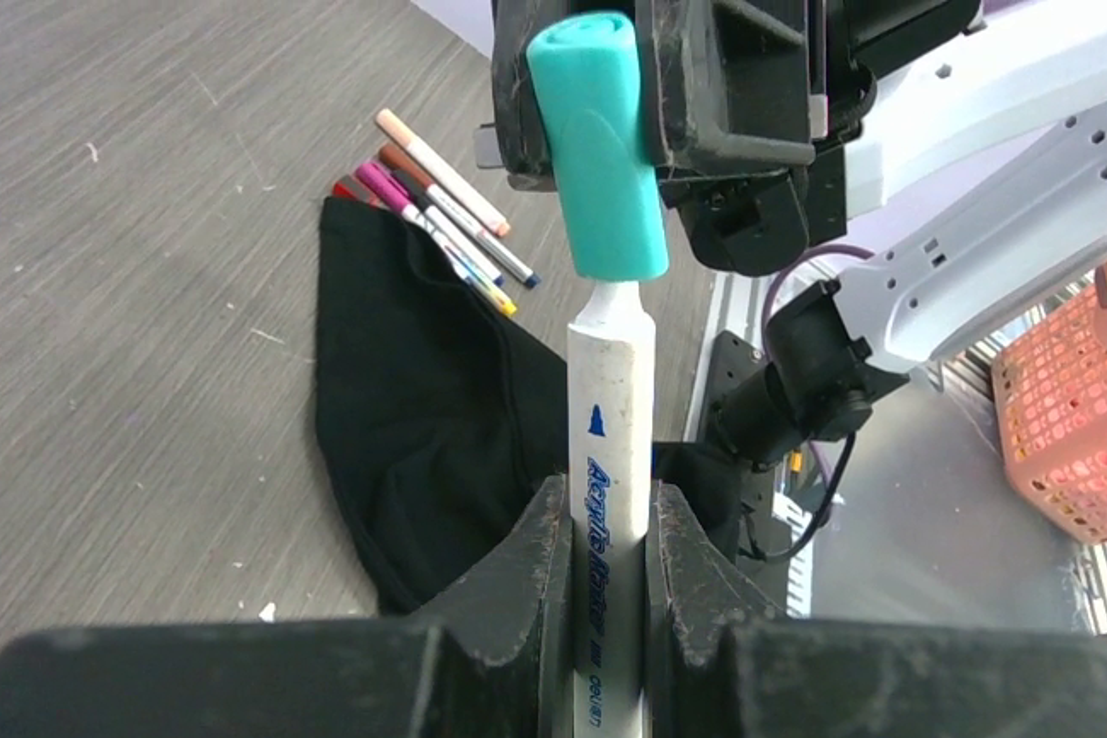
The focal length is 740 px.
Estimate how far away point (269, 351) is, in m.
0.394
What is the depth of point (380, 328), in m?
0.430
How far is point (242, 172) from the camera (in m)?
0.442
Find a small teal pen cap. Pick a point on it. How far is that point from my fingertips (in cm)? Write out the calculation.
Where the fingertips would meet: pixel (602, 502), depth ≈ 14.9 cm
Small teal pen cap: pixel (581, 55), depth ≈ 7.7 cm
Ahead = object depth - fingertip depth = 7.7 - 14.9 = -7.2 cm
Right of the fingertips ≈ -0.1 cm
Down from the fingertips ≈ -5.5 cm
Straight-line distance = √(ahead² + right² + down²) = √((-7.2)² + (-0.1)² + (-5.5)²) = 9.1 cm
